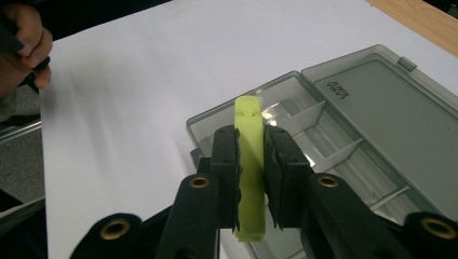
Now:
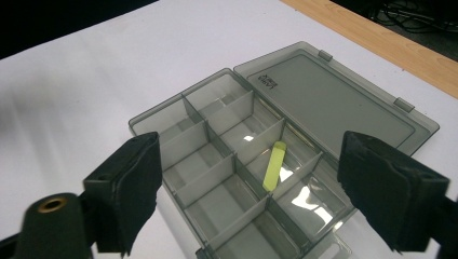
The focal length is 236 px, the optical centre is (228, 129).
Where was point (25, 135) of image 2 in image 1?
[82, 118]
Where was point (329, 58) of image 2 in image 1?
[413, 68]
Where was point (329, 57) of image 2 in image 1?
[413, 67]
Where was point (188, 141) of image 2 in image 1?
hidden
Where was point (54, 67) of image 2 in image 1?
[110, 50]
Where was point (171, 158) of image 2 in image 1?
hidden
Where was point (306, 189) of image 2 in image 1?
hidden
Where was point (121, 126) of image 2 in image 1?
[174, 122]
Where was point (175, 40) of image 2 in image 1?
[233, 30]
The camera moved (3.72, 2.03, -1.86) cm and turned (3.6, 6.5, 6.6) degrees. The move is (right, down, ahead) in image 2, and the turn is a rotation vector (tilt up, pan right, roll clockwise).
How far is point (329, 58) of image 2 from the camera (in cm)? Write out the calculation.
In image 1: (413, 68)
Lens distortion: small
Without the rotation = (413, 68) rotated by (-3.6, -6.5, -6.6) degrees = (364, 70)
Disparity in x = 364 − 329 = 35 px
Pixels from centre = 364 − 228 = 136 px
Depth = (focal length × move right − pixels from centre × move ahead) ÷ disparity = (236 × 3.72 − 136 × (-1.86)) ÷ 35 = (877.92 − (-252.96)) ÷ 35 = 1130.88 ÷ 35 = 32.3 cm
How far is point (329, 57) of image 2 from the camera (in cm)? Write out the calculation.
In image 1: (413, 67)
Lens distortion: small
Without the rotation = (413, 67) rotated by (-3.6, -6.5, -6.6) degrees = (364, 69)
Disparity in x = 364 − 329 = 35 px
Pixels from centre = 364 − 228 = 136 px
Depth = (focal length × move right − pixels from centre × move ahead) ÷ disparity = (236 × 3.72 − 136 × (-1.86)) ÷ 35 = (877.92 − (-252.96)) ÷ 35 = 1130.88 ÷ 35 = 32.3 cm
